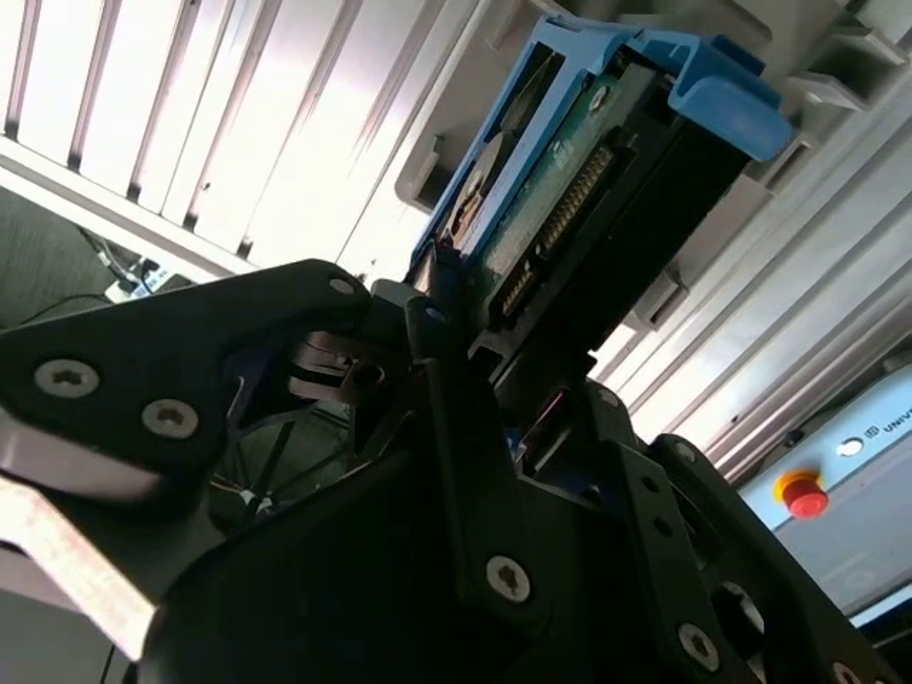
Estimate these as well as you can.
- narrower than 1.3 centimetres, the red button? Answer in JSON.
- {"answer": false}
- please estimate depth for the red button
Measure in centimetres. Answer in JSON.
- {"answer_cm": 42.0}
